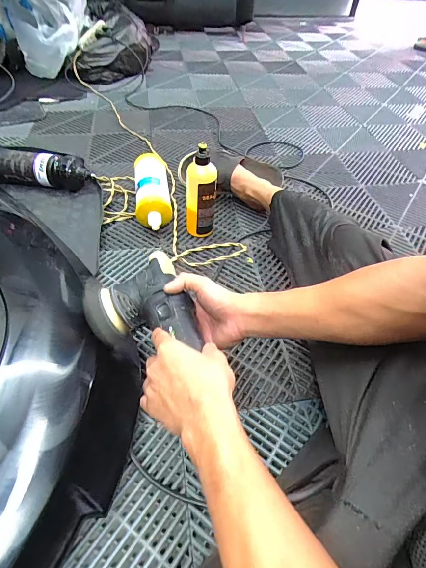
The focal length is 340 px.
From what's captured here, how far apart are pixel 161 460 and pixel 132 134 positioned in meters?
0.982

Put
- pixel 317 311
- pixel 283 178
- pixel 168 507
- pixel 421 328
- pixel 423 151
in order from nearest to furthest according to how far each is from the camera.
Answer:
pixel 421 328 → pixel 317 311 → pixel 168 507 → pixel 283 178 → pixel 423 151

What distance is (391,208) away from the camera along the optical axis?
2.981 feet

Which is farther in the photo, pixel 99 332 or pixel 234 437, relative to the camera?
pixel 99 332

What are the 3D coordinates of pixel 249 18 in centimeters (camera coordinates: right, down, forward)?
(20.0, -146.6, 185.8)

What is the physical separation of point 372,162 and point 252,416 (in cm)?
89.8

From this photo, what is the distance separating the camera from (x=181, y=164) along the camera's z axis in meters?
0.867

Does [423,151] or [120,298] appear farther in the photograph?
[423,151]

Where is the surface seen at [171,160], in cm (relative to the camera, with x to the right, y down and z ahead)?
(-12.6, -37.2, 102.2)

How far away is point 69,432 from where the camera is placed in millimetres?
428

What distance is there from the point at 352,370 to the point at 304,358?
183 mm

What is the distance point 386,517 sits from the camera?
0.991ft

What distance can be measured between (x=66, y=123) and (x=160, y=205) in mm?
673

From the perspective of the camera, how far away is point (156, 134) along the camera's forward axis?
43.15 inches

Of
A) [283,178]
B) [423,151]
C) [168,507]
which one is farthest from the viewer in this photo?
[423,151]

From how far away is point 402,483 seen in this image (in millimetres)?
315

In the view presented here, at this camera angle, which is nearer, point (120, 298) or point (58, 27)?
point (120, 298)

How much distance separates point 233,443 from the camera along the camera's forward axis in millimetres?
282

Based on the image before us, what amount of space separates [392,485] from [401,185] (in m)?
0.910

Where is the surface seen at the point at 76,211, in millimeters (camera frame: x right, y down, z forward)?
(-329, -176, 818)

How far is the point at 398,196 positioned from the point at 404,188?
4.8 centimetres

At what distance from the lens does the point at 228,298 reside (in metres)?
0.456

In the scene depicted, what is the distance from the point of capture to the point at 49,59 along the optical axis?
1.328 m
